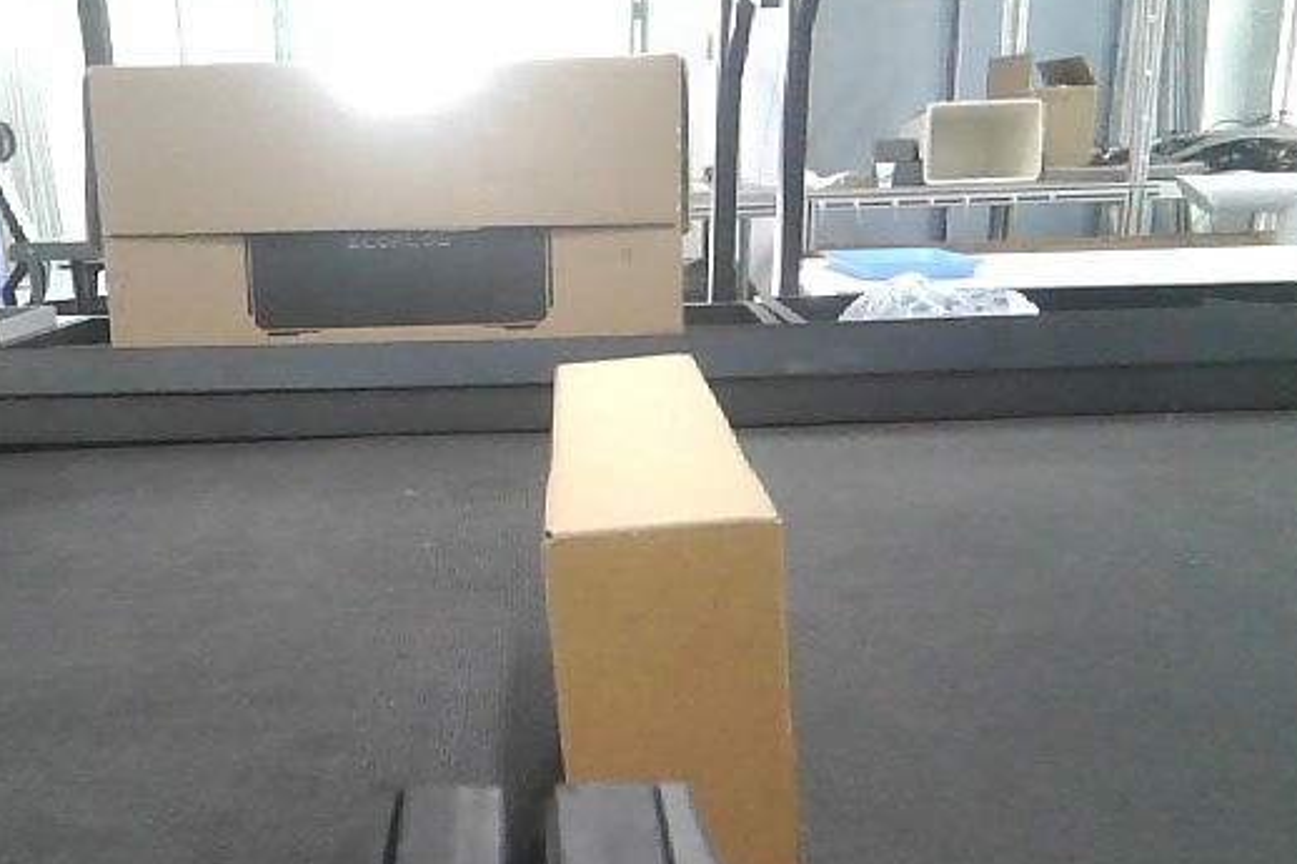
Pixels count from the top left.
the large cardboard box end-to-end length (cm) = 47.1
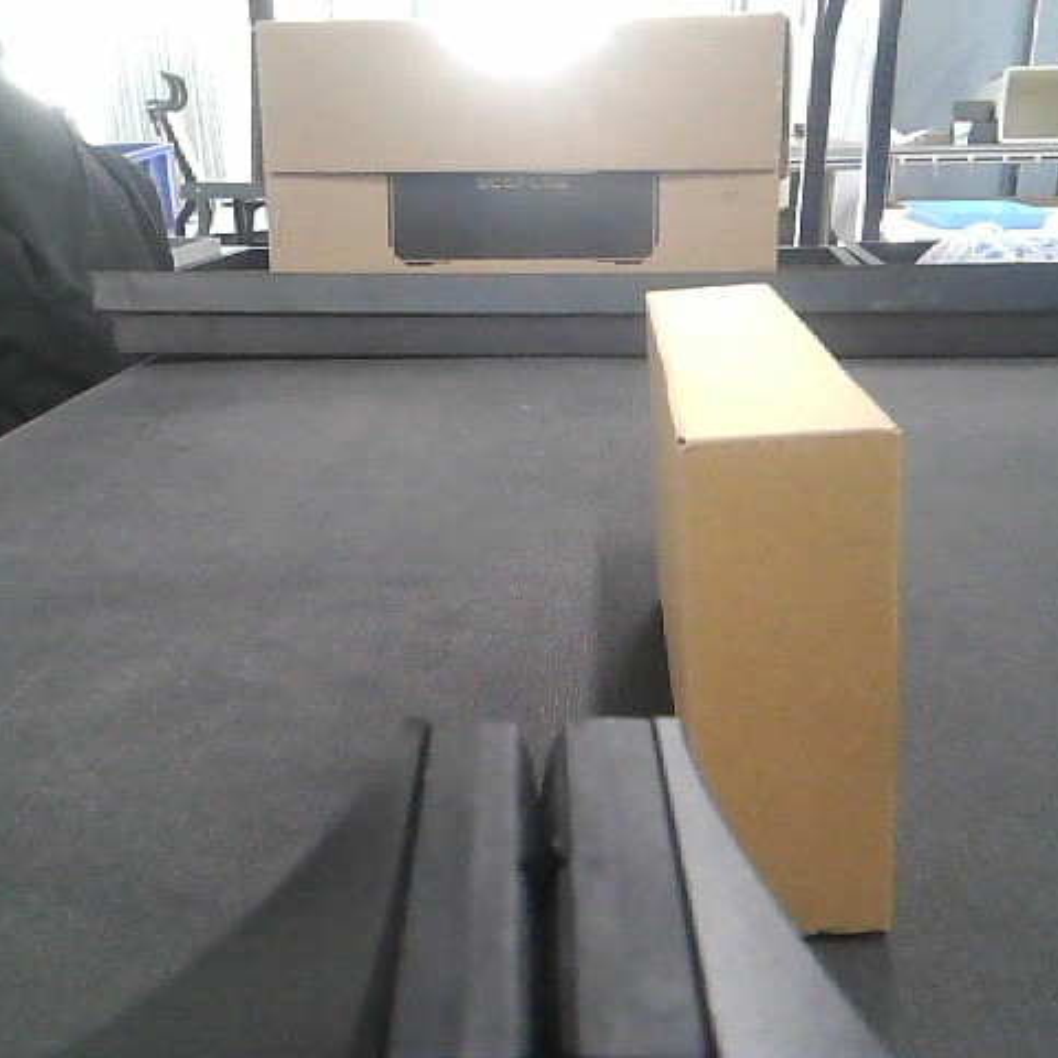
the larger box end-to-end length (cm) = 46.6
